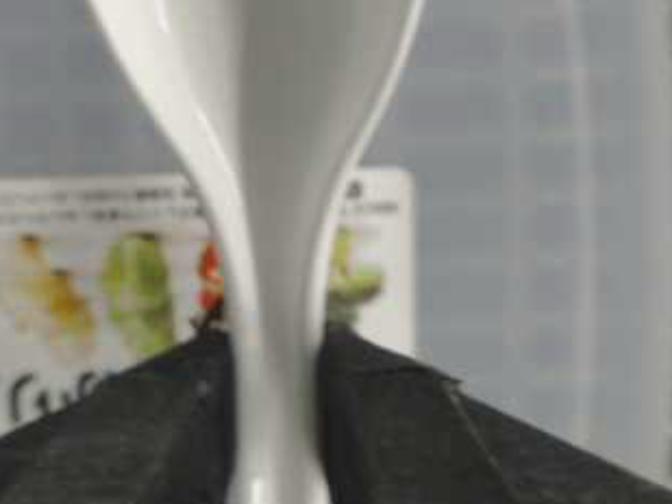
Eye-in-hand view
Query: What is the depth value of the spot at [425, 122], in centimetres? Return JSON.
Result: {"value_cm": 24.3}
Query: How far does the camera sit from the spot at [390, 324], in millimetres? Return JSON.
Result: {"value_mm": 246}
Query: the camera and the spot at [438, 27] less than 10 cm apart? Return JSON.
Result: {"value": false}
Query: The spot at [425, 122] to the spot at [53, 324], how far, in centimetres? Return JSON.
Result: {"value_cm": 7.4}
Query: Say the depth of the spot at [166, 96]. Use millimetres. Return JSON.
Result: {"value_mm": 163}
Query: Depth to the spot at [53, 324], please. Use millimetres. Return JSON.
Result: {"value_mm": 242}
